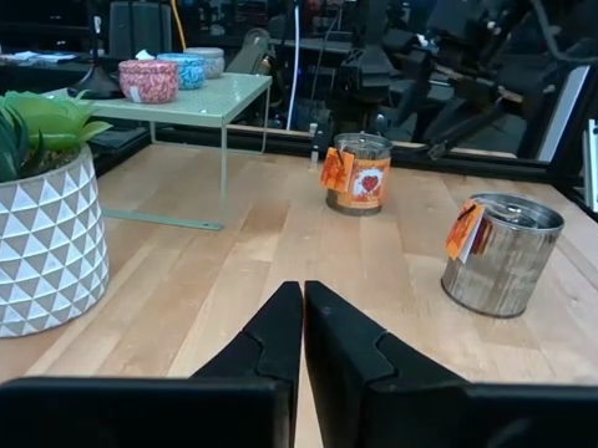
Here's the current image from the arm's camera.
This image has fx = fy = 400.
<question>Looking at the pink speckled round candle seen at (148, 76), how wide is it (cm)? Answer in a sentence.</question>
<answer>The breadth of the pink speckled round candle seen at (148, 76) is about 4.2 centimetres.</answer>
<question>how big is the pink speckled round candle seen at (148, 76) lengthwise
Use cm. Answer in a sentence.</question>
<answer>The real-world length of the pink speckled round candle seen at (148, 76) comes to approximately 6.2 centimetres.</answer>
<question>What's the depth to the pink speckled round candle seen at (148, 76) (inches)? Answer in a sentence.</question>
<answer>Along the camera's viewing axis, the pink speckled round candle seen at (148, 76) is 16.3 inches out.</answer>
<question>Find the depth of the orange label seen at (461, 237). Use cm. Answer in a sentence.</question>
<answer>From where the picture was taken, the orange label seen at (461, 237) is about 35.3 centimetres away.</answer>
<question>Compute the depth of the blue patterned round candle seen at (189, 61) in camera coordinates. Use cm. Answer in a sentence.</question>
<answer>From where the picture was taken, the blue patterned round candle seen at (189, 61) is about 51.1 centimetres away.</answer>
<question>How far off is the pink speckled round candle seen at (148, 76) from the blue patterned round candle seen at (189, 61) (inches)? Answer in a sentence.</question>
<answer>From the blue patterned round candle seen at (189, 61) to the pink speckled round candle seen at (148, 76) it is 4.5 inches.</answer>
